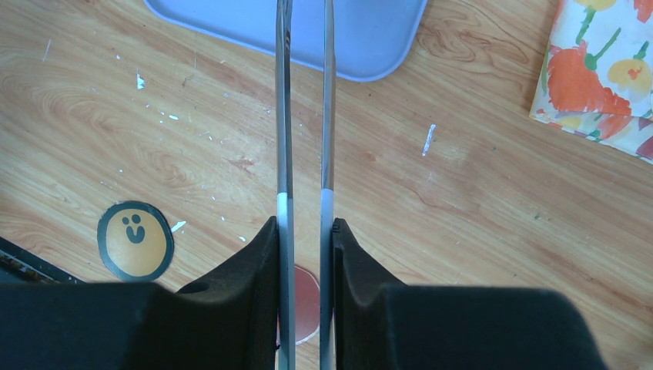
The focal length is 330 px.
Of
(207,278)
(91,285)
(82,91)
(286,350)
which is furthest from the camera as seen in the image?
(82,91)

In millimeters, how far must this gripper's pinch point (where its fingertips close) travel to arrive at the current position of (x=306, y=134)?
142

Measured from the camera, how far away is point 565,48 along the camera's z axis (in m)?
0.209

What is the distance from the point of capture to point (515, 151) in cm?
25.6

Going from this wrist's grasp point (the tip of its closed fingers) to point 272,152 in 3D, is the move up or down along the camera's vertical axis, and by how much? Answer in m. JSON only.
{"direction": "up", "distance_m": 0.046}

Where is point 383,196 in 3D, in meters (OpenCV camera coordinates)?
(0.051, 0.012, 0.280)

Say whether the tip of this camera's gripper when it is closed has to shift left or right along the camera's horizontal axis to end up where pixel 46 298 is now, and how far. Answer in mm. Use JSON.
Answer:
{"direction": "left", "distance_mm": 22}

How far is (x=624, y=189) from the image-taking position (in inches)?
9.83

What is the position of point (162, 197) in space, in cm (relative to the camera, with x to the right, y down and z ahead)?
(-15.2, 1.4, 31.3)

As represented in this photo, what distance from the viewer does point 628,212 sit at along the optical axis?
0.253 metres

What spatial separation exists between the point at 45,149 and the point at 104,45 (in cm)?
12.4

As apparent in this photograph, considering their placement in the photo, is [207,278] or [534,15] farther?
[534,15]

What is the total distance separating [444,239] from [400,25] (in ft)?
0.573

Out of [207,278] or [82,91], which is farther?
[82,91]

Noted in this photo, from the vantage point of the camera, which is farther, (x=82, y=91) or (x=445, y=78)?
(x=82, y=91)

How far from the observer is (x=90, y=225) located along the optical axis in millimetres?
333

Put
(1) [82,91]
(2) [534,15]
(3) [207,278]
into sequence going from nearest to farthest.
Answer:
(3) [207,278]
(2) [534,15]
(1) [82,91]

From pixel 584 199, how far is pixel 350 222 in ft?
0.606

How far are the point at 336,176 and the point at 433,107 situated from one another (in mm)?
95

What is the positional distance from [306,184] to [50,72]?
0.258 m

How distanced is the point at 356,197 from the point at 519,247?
0.140 m

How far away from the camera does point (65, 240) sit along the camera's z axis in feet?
1.123

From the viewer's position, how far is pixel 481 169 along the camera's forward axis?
0.862 ft

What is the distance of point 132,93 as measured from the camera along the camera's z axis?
0.293 m

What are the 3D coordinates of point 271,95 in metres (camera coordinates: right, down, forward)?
(-0.043, -0.073, 0.275)

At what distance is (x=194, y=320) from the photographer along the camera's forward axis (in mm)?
46

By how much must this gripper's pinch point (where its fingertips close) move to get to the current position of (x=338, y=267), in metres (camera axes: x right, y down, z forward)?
(0.010, 0.004, -0.054)
